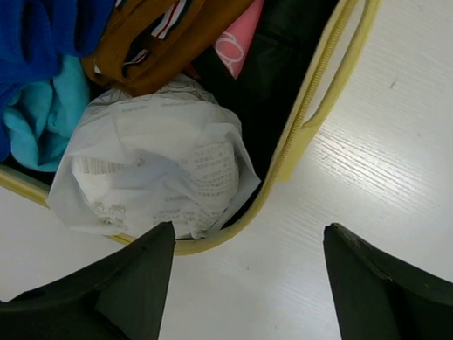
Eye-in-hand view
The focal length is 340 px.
If I wanted my jaws lined up with the blue garment at x=22, y=18, how far would I slide sideways? A rough figure will do. Reply in plain English.
Roughly 15 cm left.

Tell me how much farther the gripper must advance to line up with the blue garment at x=22, y=18. A rough figure will do. Reply in plain English.
15 cm from the fingertips.

